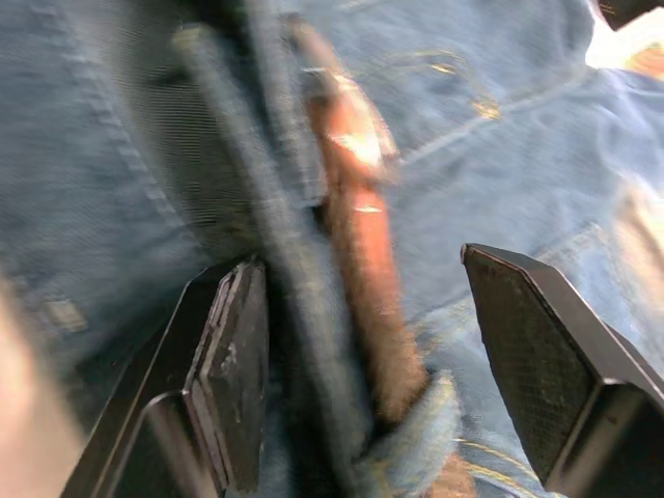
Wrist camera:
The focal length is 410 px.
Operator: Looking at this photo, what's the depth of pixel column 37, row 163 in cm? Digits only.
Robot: 8.9
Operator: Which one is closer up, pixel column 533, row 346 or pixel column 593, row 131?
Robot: pixel column 533, row 346
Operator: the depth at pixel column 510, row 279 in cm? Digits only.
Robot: 7.9
